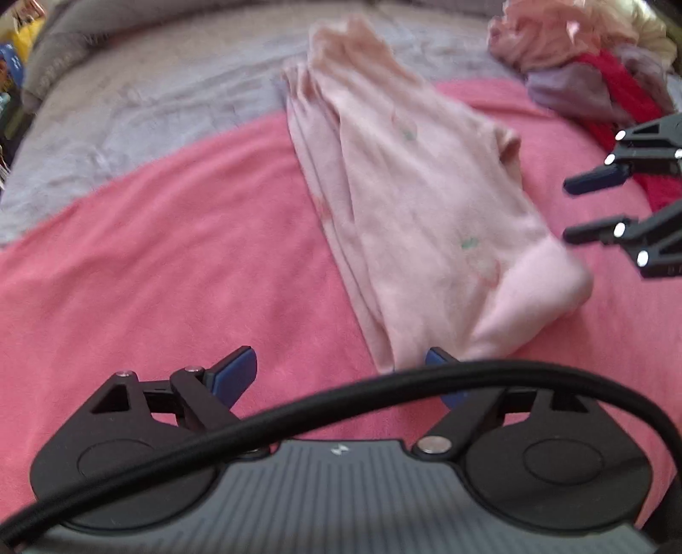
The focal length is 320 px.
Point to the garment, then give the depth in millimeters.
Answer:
(426, 205), 216 millimeters

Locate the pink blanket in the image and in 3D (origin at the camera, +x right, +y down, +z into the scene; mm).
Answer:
(149, 277), at (-140, 1, 202)

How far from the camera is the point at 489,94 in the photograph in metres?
0.367

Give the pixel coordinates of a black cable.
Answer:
[384, 384]

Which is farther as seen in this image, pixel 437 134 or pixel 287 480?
pixel 437 134

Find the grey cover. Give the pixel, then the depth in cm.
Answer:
[149, 98], 32.6 cm

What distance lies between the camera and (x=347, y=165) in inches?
9.09

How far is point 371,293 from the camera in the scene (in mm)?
200

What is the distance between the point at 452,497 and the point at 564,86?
54.2 centimetres

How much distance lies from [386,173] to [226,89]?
0.845 ft

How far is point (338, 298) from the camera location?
0.203 meters

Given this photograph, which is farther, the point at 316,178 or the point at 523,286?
the point at 316,178

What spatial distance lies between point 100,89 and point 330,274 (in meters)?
0.534

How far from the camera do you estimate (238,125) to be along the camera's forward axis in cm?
29.5

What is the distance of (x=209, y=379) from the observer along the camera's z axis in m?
0.100

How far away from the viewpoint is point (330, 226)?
0.750ft

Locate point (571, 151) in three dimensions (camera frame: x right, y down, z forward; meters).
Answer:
(0.309, -0.170, 0.325)

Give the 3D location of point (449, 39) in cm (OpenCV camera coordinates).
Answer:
(20.6, -46.2, 46.8)

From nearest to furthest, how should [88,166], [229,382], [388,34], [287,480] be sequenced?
1. [287,480]
2. [229,382]
3. [88,166]
4. [388,34]

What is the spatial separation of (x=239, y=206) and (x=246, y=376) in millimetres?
153

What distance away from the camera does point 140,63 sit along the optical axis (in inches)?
15.22
